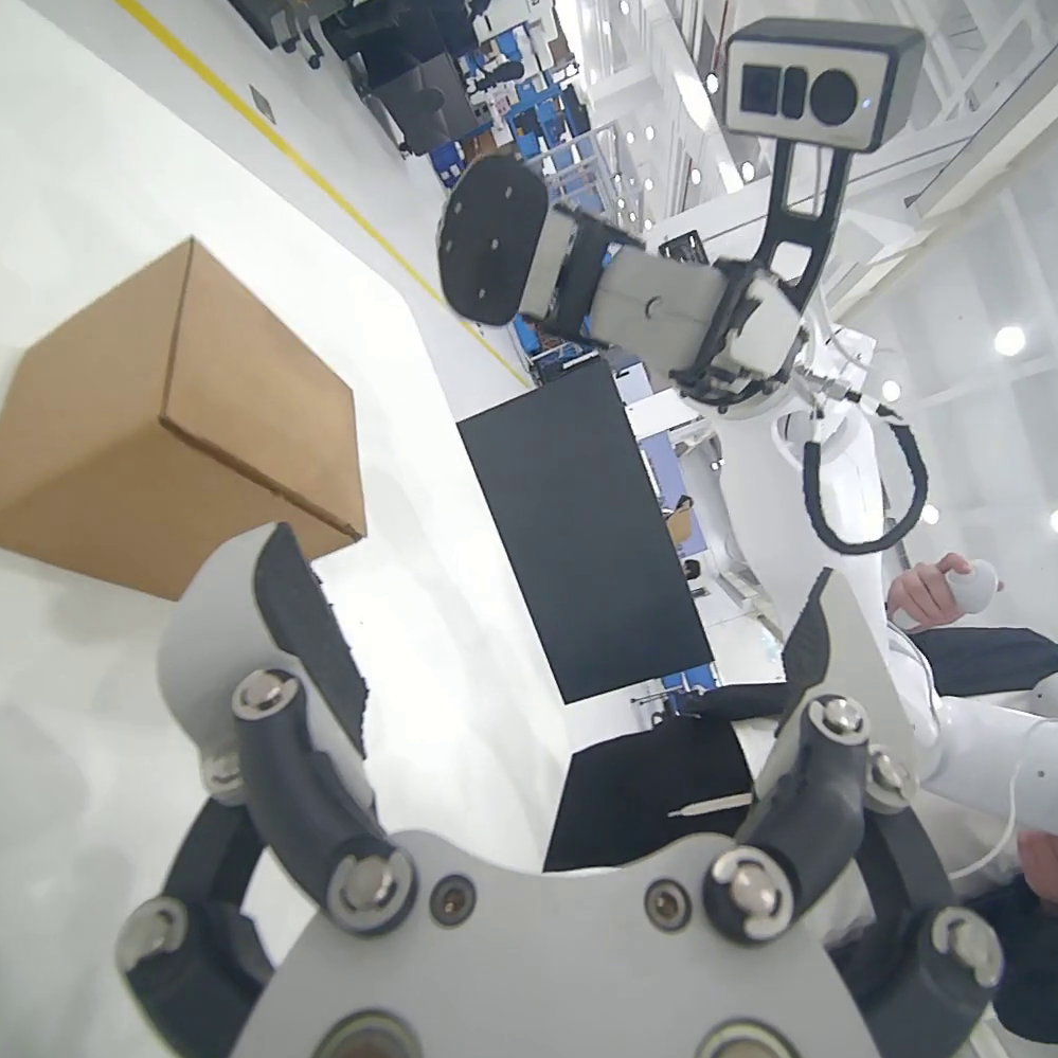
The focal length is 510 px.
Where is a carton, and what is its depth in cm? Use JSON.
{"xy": [171, 416], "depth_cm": 12.3}
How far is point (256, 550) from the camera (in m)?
0.091
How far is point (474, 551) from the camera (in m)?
0.546
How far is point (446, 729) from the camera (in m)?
0.354
